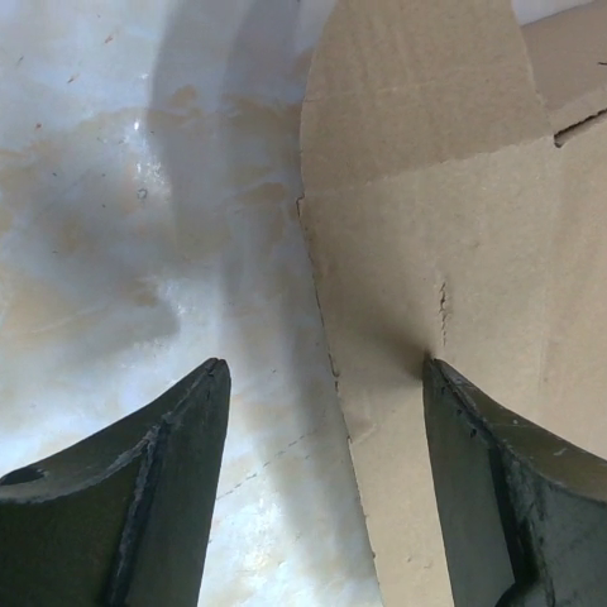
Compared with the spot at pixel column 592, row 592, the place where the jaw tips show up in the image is higher.
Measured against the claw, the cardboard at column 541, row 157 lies right.
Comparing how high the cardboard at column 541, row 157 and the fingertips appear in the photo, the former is higher.
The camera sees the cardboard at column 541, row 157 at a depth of 161 millimetres.
